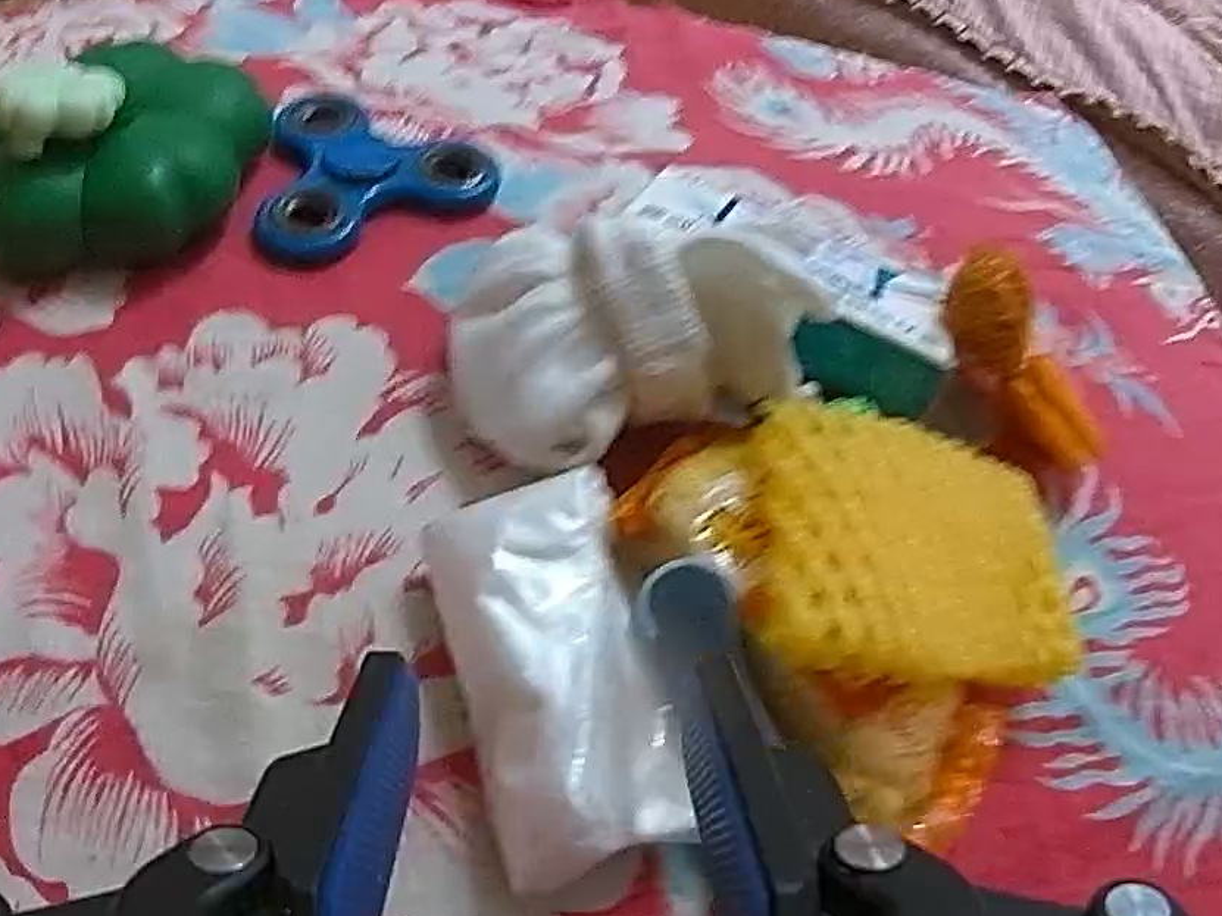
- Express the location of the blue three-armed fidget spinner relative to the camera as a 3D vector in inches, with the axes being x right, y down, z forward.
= (-2.2, -3.0, 9.3)
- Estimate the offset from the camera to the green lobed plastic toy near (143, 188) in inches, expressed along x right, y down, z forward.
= (-4.1, -2.5, 8.0)
